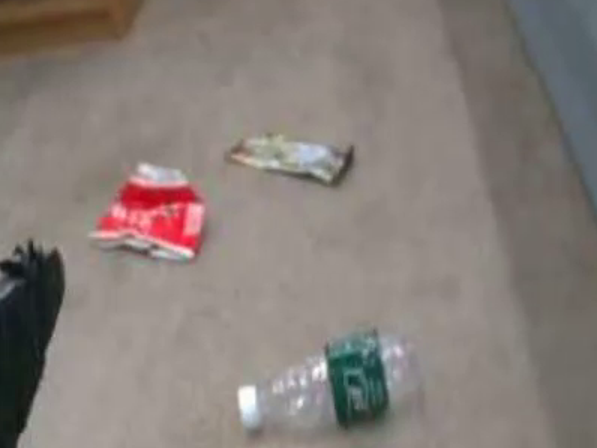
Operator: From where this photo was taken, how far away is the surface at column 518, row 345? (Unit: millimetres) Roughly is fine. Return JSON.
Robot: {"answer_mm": 767}
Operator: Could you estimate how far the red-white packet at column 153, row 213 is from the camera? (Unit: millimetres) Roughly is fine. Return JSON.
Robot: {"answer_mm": 1009}
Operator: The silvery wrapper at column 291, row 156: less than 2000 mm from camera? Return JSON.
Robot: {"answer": true}
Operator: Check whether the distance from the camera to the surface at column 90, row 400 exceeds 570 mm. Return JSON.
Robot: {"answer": true}
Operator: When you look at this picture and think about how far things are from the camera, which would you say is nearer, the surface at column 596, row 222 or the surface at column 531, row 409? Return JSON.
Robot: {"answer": "surface at column 531, row 409"}
